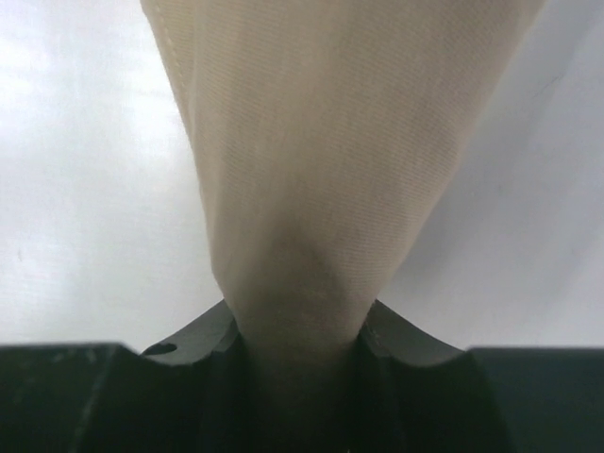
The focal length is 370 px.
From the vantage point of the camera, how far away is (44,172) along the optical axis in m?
0.140

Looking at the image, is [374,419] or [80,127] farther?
[80,127]

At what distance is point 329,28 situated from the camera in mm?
64

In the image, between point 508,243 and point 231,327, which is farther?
point 508,243

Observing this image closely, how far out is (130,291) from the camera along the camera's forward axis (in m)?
0.170

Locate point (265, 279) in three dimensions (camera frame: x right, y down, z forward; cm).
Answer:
(-0.8, 1.1, 7.9)

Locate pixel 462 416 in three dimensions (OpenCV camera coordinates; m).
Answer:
(0.018, 0.022, 0.041)

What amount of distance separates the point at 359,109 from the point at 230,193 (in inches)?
1.26

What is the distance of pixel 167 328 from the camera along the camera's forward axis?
18.2cm

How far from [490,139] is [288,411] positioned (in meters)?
0.110

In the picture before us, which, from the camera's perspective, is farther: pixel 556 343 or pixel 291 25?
pixel 556 343

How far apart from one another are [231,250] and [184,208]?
7.1cm

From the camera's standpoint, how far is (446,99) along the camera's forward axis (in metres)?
0.068

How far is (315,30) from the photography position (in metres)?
0.065

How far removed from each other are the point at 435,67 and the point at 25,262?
0.606ft

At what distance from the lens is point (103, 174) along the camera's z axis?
13.9 centimetres

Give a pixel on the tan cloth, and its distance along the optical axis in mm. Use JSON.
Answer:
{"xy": [320, 171], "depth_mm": 70}

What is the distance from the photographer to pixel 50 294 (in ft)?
0.571
